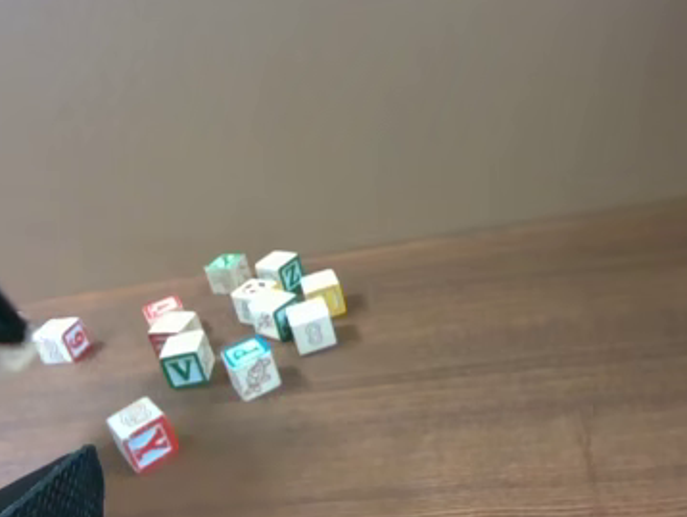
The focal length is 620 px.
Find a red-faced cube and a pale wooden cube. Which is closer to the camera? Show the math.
Red-faced cube: at (142, 431), depth: about 38.4 cm
Pale wooden cube: at (248, 362), depth: about 43.2 cm
Comparison: 38.4 < 43.2
Closer to the camera: red-faced cube
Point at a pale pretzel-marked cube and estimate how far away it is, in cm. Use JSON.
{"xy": [321, 285], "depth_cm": 51.5}
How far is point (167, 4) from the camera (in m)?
0.549
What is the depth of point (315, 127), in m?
0.596
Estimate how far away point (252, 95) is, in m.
0.584
